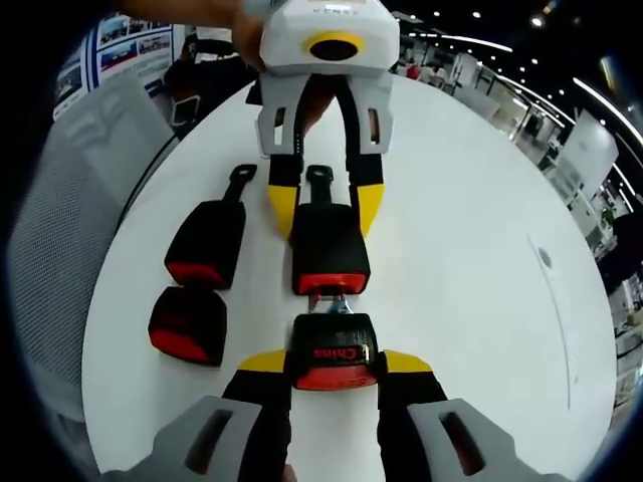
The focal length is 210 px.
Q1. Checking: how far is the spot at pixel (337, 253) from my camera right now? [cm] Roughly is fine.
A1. 14 centimeters

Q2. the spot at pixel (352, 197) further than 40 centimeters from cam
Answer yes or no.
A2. no

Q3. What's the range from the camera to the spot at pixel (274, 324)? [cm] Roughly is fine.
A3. 14 centimeters

